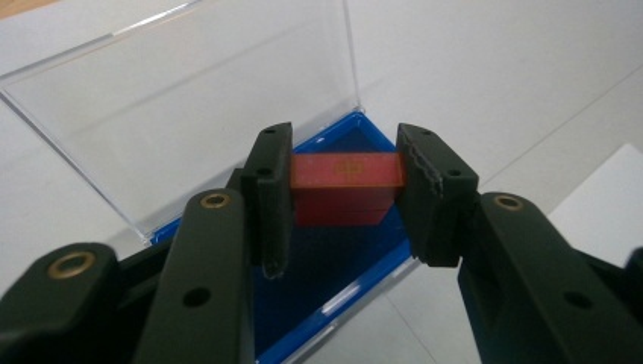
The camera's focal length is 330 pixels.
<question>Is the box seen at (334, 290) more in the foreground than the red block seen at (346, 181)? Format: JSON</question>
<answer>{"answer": false}</answer>
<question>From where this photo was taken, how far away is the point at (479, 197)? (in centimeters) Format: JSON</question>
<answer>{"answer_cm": 7.9}</answer>
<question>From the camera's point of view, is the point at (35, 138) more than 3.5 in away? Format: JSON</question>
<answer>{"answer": true}</answer>
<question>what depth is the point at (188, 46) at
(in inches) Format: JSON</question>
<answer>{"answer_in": 9.4}</answer>
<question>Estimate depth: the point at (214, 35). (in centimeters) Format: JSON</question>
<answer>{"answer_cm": 24.4}</answer>
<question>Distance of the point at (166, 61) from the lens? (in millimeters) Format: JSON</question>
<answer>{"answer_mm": 231}</answer>
